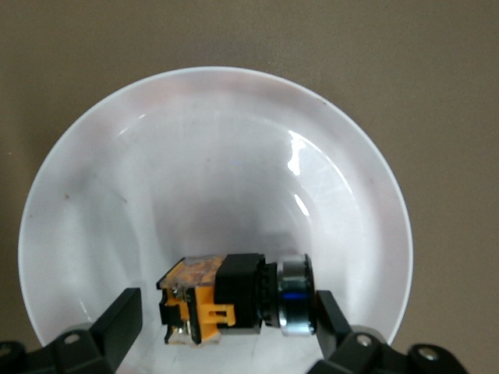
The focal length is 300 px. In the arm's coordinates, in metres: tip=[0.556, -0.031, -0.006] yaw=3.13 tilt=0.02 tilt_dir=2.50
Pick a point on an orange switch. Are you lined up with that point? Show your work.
Orange switch: at (235, 299)
Where the gripper would land: (231, 297)
Gap right in the image ≈ 0.003 m
Gap up in the image ≈ 0.018 m
Image right, in the arm's axes = (cos(yaw), sin(yaw)) = (cos(3.13), sin(3.13)) = (-1.000, 0.012)
Image up, in the arm's axes = (-sin(yaw), cos(yaw)) = (-0.012, -1.000)
Move = gap right * image right + gap up * image up = 0.003 * (-1.000, 0.012) + 0.018 * (-0.012, -1.000) = (-0.003, -0.018) m
Target = tip + move = (0.556, -0.031) + (-0.003, -0.018) = (0.553, -0.049) m
Distance to move = sqrt((-0.003)^2 + (-0.018)^2) = 0.018 m
Lined up (within 0.02 m)? 0.018 < 0.02, so yes
